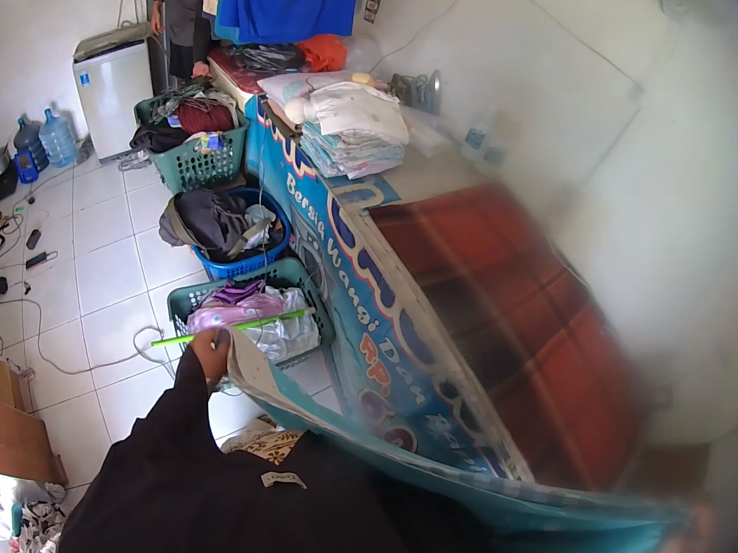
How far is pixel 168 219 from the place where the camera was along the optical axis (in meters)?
1.028

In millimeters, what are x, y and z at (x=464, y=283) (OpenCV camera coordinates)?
(243, 18, 817)

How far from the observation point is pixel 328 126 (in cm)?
75.8

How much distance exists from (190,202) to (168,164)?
18.1 centimetres

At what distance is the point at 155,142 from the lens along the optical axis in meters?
0.966

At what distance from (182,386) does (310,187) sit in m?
0.711

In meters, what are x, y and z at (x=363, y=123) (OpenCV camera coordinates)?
(-0.003, -0.388, 0.779)

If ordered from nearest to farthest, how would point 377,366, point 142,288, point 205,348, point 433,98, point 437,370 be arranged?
1. point 205,348
2. point 437,370
3. point 377,366
4. point 433,98
5. point 142,288

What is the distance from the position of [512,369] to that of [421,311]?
10.32 inches

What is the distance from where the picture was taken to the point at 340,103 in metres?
0.771

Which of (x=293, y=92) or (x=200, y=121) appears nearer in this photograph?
(x=293, y=92)

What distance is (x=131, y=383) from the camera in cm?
108.7

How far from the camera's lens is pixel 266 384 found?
0.472m

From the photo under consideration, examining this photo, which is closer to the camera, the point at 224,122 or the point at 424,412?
the point at 424,412

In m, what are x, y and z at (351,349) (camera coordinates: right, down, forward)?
(-0.055, 0.234, 1.053)

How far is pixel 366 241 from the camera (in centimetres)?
78.6

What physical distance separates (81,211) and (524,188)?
229.3cm

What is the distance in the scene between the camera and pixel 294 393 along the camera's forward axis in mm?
557

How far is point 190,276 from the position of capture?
1.454 metres

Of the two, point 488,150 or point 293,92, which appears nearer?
point 293,92

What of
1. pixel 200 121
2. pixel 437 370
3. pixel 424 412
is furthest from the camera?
pixel 200 121

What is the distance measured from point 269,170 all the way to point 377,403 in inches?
37.51

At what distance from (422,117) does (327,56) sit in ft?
1.663
